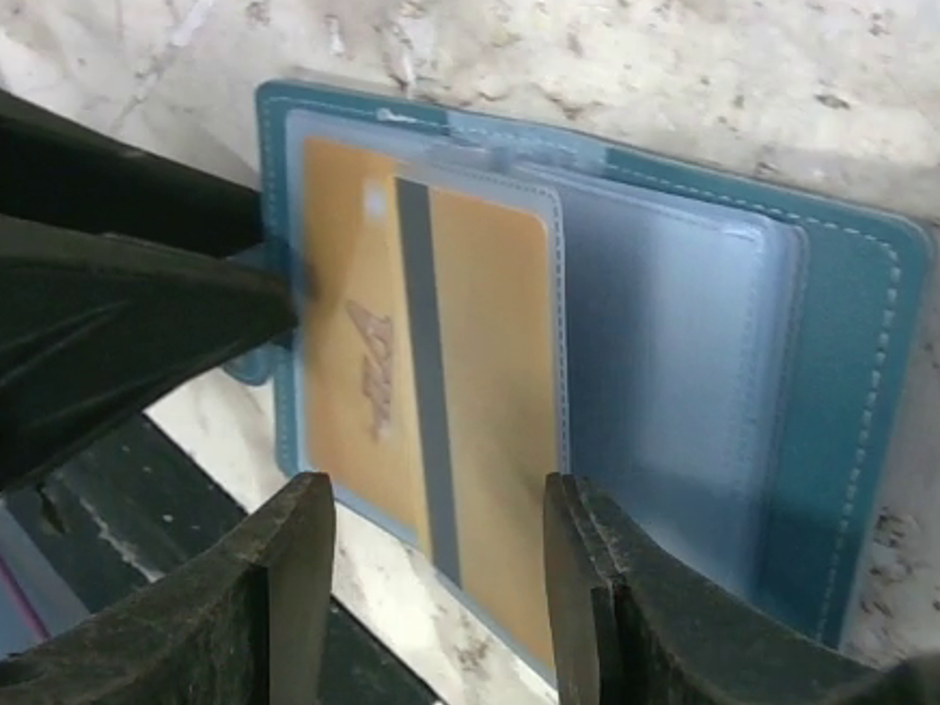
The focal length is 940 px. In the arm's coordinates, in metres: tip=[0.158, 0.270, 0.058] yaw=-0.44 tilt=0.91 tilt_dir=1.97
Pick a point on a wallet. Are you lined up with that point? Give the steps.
Wallet: pixel (606, 313)
Going straight down, the gripper lands at: (528, 451)
Offset right in the picture ≈ 0.010 m
Offset up in the picture ≈ 0.024 m
Picture right, in the arm's axes = (cos(yaw), sin(yaw)) = (cos(-0.44), sin(-0.44)) = (0.905, -0.426)
Picture up, in the arm's axes = (-sin(yaw), cos(yaw)) = (0.426, 0.905)
Move = offset right × picture right + offset up × picture up = 0.010 × (0.905, -0.426) + 0.024 × (0.426, 0.905) = (0.019, 0.017) m
Target = tip + move = (0.158, 0.270) + (0.019, 0.017) = (0.177, 0.287) m
Distance to move = √(0.019² + 0.017²) = 0.025 m
Lined up (within 0.02 m)? 0.025 ≥ 0.02, so no
